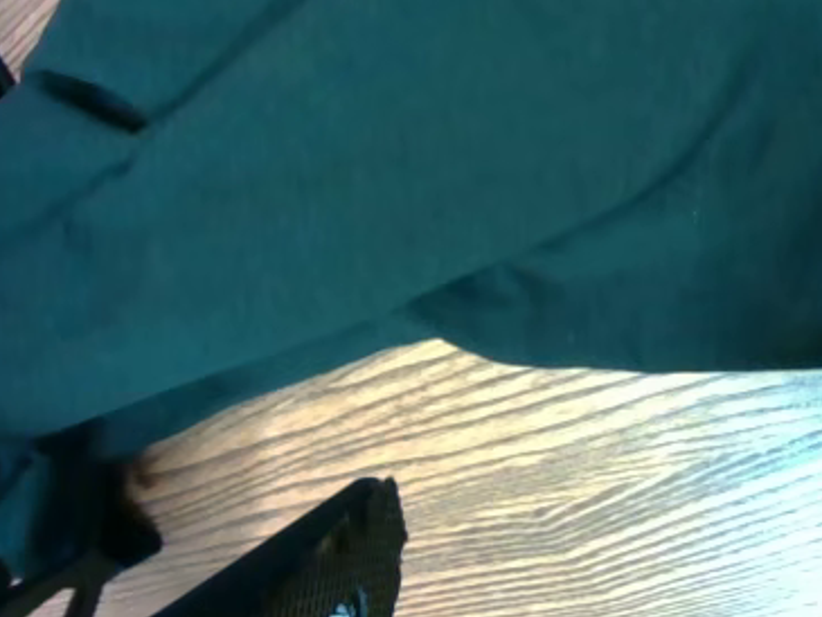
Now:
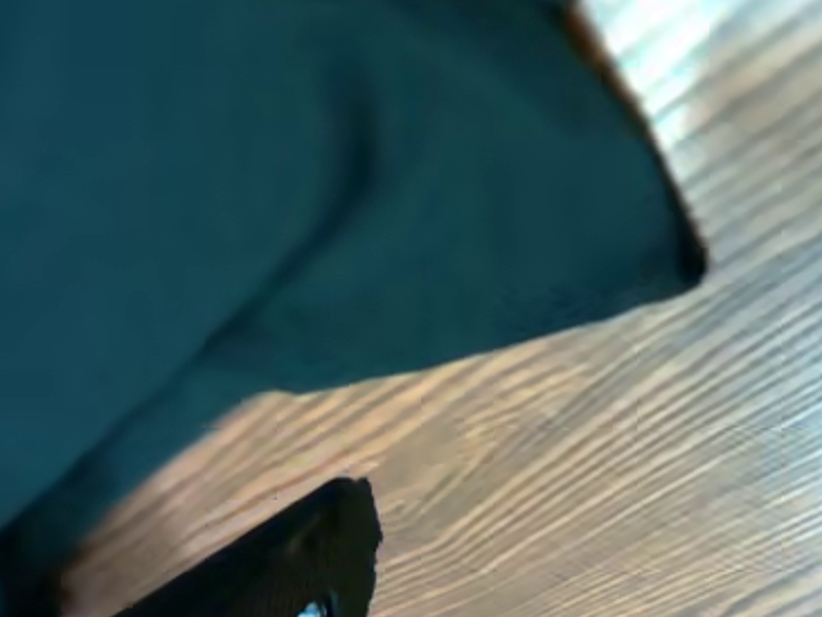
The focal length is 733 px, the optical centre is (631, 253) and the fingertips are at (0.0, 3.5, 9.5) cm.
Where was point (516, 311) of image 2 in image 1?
[774, 338]
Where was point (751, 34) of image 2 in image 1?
out of view
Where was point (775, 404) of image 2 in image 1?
out of view
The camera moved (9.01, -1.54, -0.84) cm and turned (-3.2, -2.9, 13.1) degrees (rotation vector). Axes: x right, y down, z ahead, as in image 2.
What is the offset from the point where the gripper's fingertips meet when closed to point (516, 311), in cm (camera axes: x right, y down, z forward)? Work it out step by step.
Match in image 1: (774, 338)
Lens distortion: small
With the camera's turn undone = (774, 338) rotated by (3.2, 2.9, -13.1) degrees = (823, 259)
Parallax in x = 823 - 516 = 307 px
Pixels from centre = 823 - 631 = 192 px
Depth = (focal length * move right - pixels from centre * move ahead) / parallax = (733 * 9.01 - 192 * (-0.84)) / 307 = (6604.33 - (-161.28)) / 307 = 6765.61 / 307 = 22.0 cm
Right of the camera = (x - centre x) * depth / focal length = (516 - 631) * 22.0 / 733 = -3.5 cm
Down from the camera = (y - centre y) * depth / focal length = (311 - 253) * 22.0 / 733 = 1.7 cm
Offset = (right, down, depth) - fingertips = (-3.5, 1.7, 22.0) - (0.0, 3.5, 9.5) = (-3.5, -1.8, 12.5) cm
Would closing now pinch that exact spot? no
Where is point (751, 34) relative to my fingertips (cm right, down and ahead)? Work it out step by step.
Match in image 1: out of view, so can't triangulate
Depth ≈ 17.2 cm
Right of the camera = (x - centre x) * depth / focal length = (751 - 631) * 17.2 / 733 = 2.8 cm
Down from the camera = (y - centre y) * depth / focal length = (34 - 253) * 17.2 / 733 = -5.1 cm
Offset = (right, down, depth) - fingertips = (2.8, -5.1, 17.2) - (0.0, 3.5, 9.5) = (2.8, -8.6, 7.7) cm
Would closing now pinch that exact spot? no
